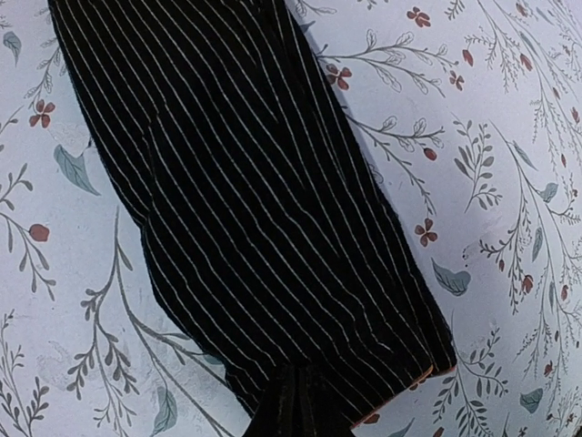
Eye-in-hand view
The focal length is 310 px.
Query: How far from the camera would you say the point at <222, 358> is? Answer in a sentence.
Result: I'd estimate 110 millimeters.
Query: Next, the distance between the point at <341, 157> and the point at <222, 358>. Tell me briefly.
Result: Looks like 94 millimeters.
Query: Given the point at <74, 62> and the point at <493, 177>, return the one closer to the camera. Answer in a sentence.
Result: The point at <74, 62> sits closer.
